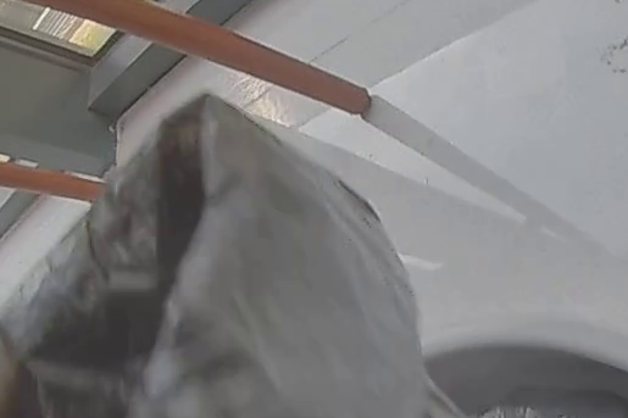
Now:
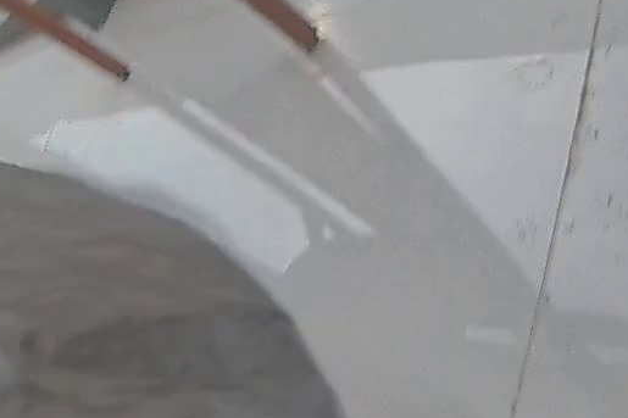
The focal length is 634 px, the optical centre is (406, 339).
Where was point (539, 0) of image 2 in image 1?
out of view
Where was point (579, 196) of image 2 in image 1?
out of view
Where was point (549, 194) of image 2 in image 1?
out of view
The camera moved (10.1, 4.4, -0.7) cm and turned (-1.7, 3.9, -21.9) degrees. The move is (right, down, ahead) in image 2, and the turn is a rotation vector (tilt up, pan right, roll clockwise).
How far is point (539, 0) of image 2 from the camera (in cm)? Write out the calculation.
Same point in image 1: out of view, so can't triangulate
Estimated depth ≈ 44.3 cm
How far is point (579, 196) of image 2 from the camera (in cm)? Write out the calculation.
Same point in image 1: out of view, so can't triangulate
Estimated depth ≈ 38.3 cm
